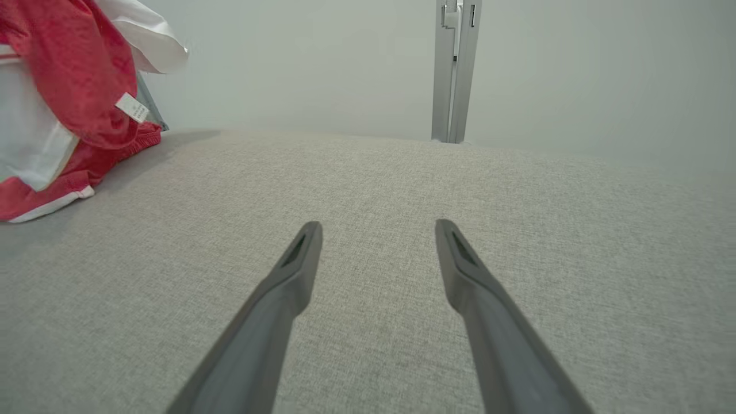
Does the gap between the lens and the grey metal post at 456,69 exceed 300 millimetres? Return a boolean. True
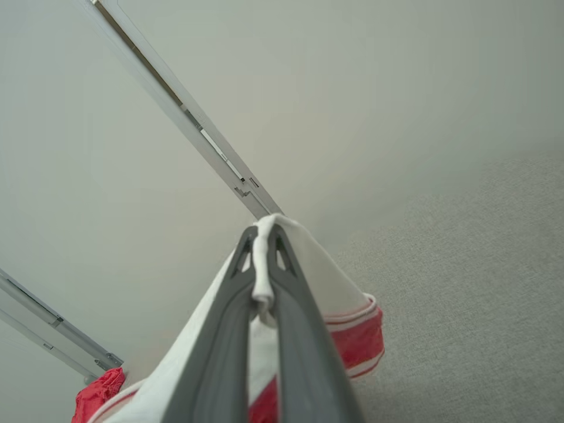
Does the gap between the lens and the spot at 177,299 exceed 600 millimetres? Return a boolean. True
